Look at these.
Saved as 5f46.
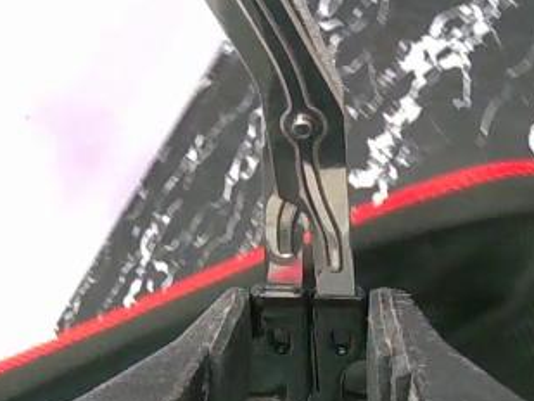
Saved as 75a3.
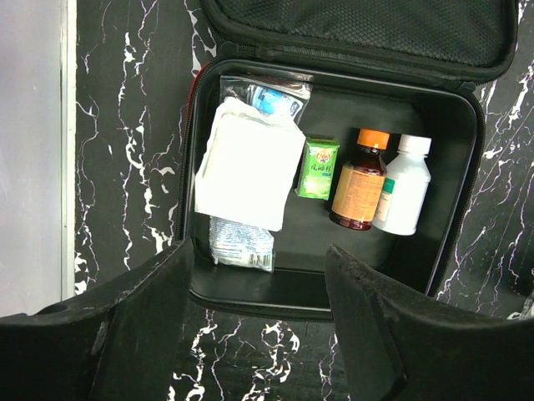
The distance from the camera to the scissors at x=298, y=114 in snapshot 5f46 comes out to 5 in.
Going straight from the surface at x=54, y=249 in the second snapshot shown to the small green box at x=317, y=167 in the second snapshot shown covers 12 in.
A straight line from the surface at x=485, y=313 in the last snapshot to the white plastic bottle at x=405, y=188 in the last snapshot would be 10 in long.
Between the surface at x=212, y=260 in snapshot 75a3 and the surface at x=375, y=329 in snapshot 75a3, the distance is 12 in.
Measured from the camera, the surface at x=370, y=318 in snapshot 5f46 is 5 in away.
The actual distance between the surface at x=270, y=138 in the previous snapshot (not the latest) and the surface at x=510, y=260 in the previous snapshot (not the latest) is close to 4 in.
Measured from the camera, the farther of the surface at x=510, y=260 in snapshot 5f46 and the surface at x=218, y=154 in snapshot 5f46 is the surface at x=218, y=154 in snapshot 5f46.
